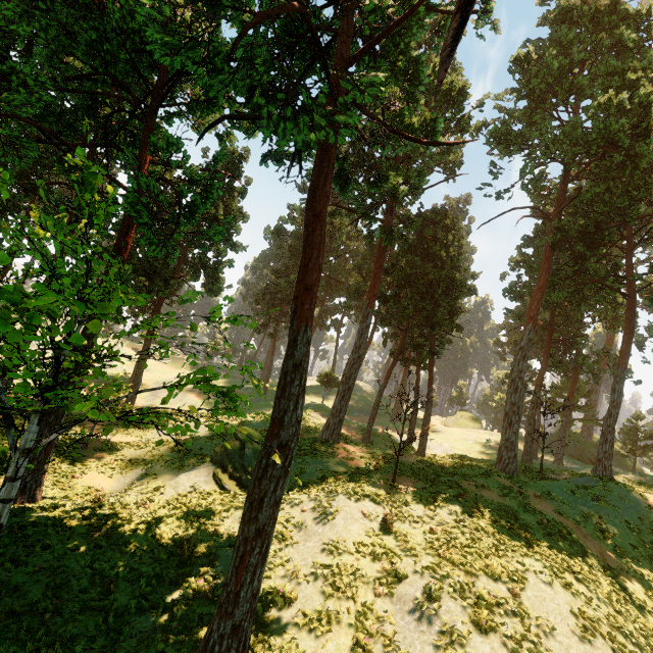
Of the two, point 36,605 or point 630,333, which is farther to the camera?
point 630,333

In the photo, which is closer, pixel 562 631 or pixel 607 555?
pixel 562 631

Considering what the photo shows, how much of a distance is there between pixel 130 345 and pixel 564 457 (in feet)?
250

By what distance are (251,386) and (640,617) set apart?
4842 cm

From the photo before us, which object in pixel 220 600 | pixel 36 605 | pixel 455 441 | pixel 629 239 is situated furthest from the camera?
pixel 455 441

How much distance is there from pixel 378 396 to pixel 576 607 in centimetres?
2119

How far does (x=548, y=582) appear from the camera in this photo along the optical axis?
36.5 feet

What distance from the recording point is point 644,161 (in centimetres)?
2120

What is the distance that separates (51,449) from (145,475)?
16.0 feet

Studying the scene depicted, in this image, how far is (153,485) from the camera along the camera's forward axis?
1570cm

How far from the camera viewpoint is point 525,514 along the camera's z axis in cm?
1557

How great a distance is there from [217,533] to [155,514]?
9.67 feet

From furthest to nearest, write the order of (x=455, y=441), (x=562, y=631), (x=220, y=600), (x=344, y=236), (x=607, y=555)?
1. (x=344, y=236)
2. (x=455, y=441)
3. (x=607, y=555)
4. (x=562, y=631)
5. (x=220, y=600)

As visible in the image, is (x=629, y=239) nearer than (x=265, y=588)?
No

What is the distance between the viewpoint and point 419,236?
31.8m

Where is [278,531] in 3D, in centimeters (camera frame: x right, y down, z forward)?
(-188, 795, 1269)

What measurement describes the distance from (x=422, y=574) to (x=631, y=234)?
28782mm

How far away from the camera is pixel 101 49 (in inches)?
598

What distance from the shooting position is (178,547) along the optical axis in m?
12.1

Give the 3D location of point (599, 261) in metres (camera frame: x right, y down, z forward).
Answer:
(24.32, -5.77, 29.09)

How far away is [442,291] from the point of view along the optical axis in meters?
28.3

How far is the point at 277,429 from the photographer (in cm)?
866

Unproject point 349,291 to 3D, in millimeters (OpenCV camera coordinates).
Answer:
(3067, -4703, 43625)
